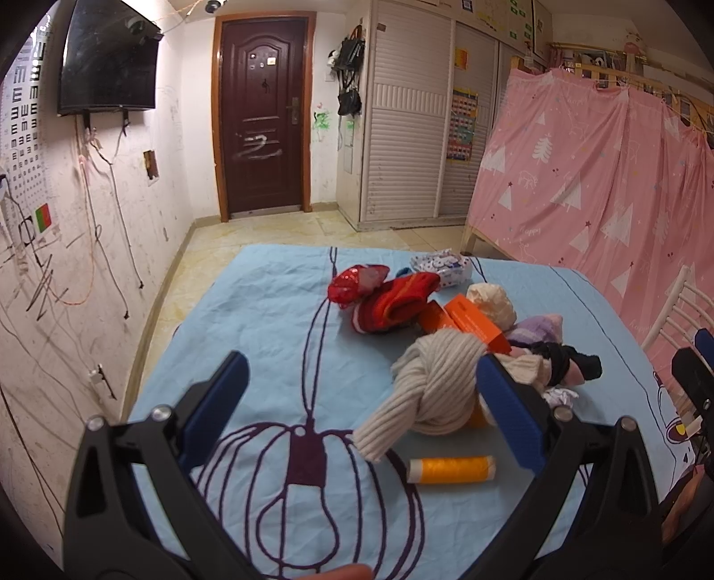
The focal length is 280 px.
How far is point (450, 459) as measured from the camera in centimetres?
14.1

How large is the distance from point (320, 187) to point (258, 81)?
1236 millimetres

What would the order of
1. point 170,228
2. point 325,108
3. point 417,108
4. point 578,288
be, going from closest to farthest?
point 578,288 < point 170,228 < point 417,108 < point 325,108

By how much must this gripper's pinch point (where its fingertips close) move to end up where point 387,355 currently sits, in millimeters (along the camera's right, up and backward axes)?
(23, -30, -103)

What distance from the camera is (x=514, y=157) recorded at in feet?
4.79

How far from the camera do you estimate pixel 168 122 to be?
1.42m

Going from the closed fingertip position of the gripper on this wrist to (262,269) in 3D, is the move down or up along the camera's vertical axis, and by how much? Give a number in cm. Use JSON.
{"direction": "up", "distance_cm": 5.0}

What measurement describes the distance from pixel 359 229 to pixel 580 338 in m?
2.14

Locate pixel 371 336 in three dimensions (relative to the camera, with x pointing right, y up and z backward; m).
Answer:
(0.009, -0.051, -0.253)

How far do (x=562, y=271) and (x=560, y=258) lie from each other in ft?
3.82

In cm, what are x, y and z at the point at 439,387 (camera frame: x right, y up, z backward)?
(4.5, -6.1, -14.7)

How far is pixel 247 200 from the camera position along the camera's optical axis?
7.954ft

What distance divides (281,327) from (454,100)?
2485 millimetres

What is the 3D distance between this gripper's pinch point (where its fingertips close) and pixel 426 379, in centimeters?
5.7

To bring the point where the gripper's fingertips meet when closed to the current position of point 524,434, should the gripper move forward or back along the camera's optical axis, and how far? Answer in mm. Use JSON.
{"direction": "back", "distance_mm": 66}

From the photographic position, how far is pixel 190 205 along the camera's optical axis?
2177mm

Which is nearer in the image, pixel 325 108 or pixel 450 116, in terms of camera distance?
pixel 450 116

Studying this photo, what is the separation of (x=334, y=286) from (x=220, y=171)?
8.132 feet

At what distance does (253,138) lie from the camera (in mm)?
2123

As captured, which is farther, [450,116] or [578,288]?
[450,116]

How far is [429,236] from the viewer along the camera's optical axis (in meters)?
2.34

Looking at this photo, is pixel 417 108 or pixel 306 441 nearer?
pixel 306 441

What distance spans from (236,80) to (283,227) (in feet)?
4.80

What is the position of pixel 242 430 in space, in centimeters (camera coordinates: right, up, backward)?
(-8.4, -10.5, -16.1)

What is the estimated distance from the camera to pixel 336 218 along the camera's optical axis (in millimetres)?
2552

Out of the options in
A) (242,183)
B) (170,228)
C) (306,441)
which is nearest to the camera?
(306,441)

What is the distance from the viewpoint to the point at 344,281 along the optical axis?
0.24 metres
